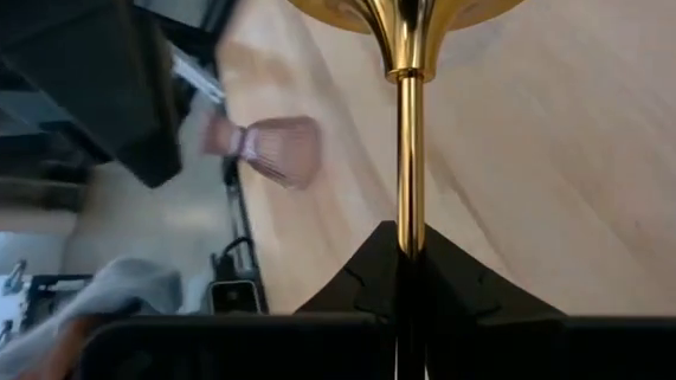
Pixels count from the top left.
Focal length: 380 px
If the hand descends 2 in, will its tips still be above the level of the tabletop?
Yep
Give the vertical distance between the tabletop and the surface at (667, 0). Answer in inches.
0.0 in
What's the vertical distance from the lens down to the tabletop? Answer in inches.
7.1 in
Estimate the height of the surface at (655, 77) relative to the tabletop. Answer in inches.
0.0 in
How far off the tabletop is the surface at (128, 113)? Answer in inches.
6.5 in
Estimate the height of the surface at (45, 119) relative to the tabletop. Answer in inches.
7.1 in
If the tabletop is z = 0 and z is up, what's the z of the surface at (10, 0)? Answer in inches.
7.5 in
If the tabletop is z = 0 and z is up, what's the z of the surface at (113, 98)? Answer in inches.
6.6 in
